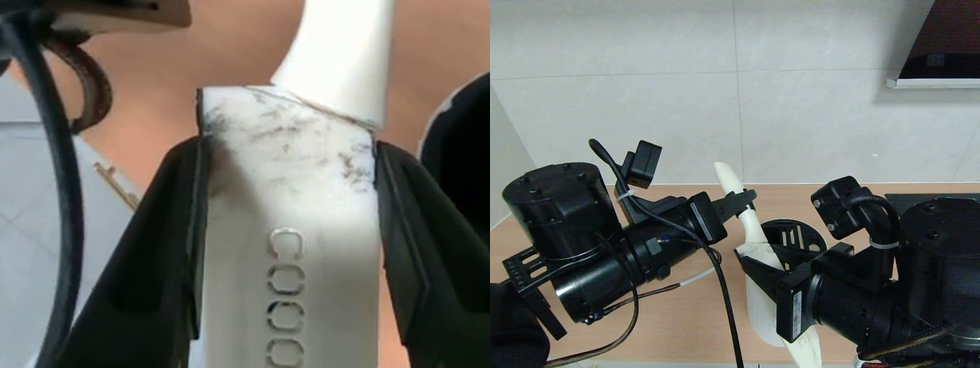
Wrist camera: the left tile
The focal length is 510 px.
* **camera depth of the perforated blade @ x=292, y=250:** 12.5 cm.
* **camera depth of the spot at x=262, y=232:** 12.5 cm.
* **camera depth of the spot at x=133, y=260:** 9.4 cm.
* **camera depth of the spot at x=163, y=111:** 62.7 cm.
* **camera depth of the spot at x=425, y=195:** 11.0 cm.
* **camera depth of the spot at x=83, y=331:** 7.8 cm.
